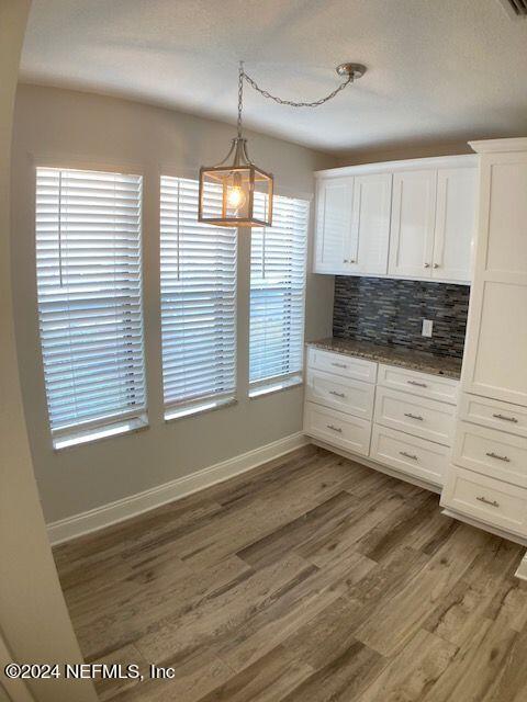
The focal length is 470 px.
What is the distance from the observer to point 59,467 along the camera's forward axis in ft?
8.70

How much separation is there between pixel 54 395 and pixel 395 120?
2538 millimetres

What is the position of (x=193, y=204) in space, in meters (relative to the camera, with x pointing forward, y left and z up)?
(2.97, 0.44, 0.93)

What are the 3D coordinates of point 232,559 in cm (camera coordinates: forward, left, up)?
(262, 18, -118)

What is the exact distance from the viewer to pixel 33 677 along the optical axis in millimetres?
928

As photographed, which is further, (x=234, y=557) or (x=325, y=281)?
(x=325, y=281)

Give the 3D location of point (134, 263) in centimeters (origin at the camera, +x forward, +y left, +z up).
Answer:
(277, 77, 52)

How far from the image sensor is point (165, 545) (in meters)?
2.73

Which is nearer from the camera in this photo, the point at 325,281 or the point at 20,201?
the point at 20,201

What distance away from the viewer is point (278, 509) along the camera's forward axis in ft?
10.3

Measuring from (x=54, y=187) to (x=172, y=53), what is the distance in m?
0.95

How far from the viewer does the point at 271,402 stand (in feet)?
12.4

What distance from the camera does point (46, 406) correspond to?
255cm

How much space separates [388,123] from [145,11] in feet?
5.69

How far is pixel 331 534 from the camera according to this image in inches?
113

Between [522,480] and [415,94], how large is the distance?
7.26 feet

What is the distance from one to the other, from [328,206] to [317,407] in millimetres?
1664

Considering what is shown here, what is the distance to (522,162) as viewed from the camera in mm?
2527

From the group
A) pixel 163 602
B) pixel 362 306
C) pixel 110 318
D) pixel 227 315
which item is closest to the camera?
pixel 163 602

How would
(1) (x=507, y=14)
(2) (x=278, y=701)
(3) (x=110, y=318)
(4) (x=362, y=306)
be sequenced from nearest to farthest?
(1) (x=507, y=14) < (2) (x=278, y=701) < (3) (x=110, y=318) < (4) (x=362, y=306)

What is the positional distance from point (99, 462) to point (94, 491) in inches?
7.4

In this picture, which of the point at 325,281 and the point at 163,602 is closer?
the point at 163,602

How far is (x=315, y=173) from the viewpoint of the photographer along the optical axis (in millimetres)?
3760
